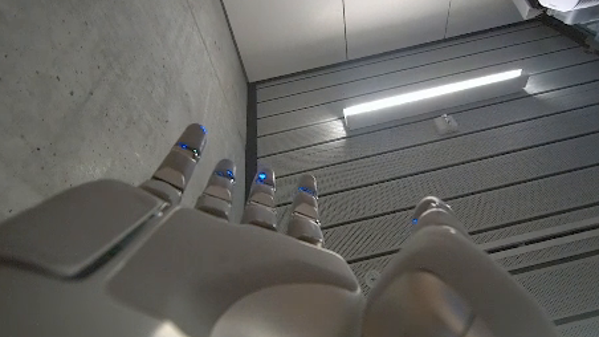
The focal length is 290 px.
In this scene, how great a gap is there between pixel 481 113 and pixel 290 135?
126.0cm

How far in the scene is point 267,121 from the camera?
2.166m

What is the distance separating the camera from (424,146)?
173.9cm

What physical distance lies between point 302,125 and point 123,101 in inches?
54.94

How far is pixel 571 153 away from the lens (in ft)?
4.943

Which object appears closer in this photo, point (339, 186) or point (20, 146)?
point (20, 146)

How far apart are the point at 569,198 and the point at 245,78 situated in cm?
226.5

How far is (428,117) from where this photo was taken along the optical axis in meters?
1.883

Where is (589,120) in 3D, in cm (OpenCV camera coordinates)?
(171.7, -26.5, 161.5)

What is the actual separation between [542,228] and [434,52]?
152.5cm

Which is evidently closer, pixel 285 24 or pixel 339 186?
pixel 339 186

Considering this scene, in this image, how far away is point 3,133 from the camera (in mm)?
451

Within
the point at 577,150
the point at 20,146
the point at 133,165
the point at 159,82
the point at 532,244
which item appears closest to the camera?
the point at 20,146

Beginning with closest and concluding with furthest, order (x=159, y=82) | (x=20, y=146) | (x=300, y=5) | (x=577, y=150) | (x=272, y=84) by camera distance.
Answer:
(x=20, y=146) < (x=159, y=82) < (x=577, y=150) < (x=300, y=5) < (x=272, y=84)

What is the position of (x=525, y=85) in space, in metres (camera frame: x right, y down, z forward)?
(1.544, -0.523, 1.882)

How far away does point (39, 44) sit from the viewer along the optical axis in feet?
1.763

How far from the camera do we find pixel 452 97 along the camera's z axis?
1842 millimetres

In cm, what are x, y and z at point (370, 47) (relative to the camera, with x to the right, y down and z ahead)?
(59.8, -93.8, 238.1)

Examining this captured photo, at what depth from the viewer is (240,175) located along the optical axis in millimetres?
1778

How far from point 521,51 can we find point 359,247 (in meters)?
1.979

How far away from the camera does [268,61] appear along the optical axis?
2408mm

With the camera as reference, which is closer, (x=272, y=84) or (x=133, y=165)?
(x=133, y=165)

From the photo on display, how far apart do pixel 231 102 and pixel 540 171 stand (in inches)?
70.30
